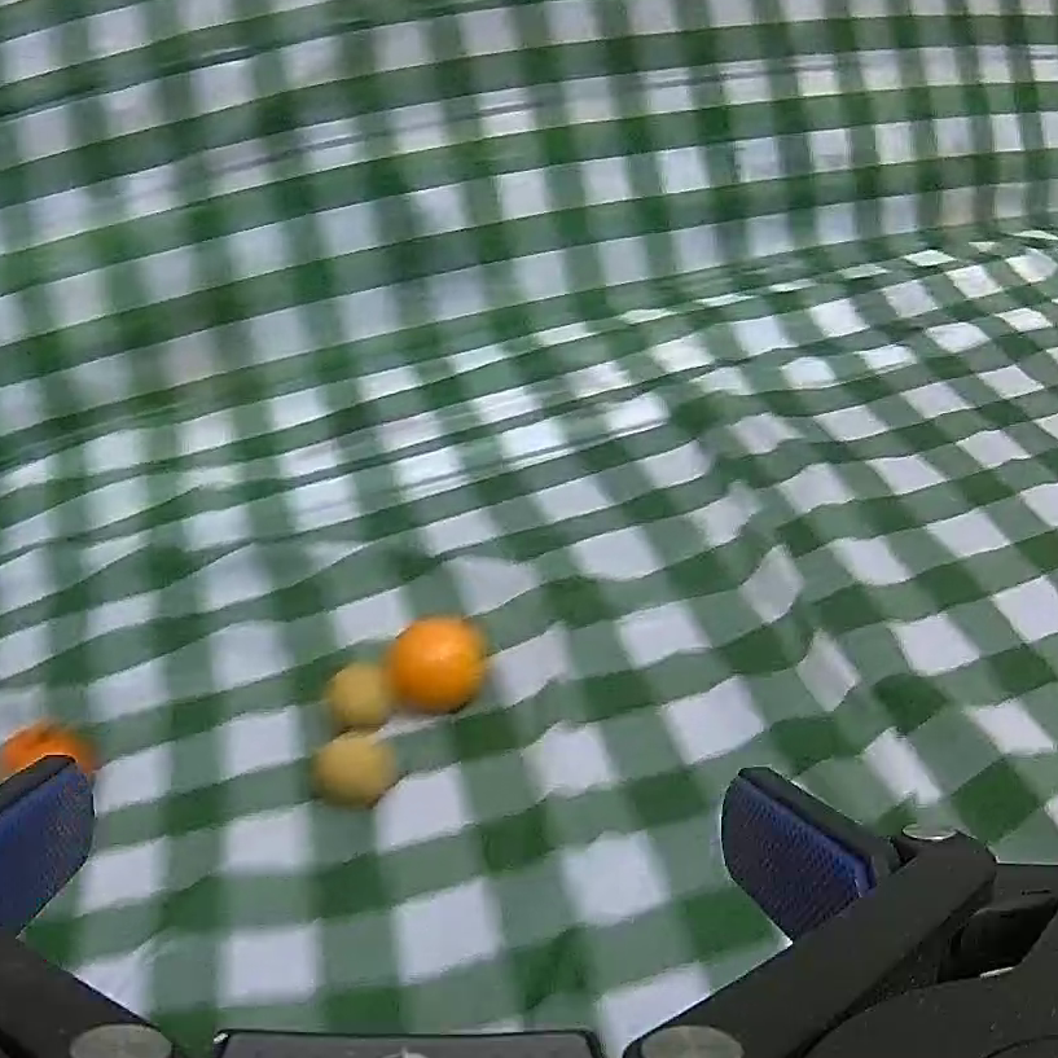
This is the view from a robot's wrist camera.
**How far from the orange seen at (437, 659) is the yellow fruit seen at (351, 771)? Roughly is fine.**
6 centimeters

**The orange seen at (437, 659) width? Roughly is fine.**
4 centimeters

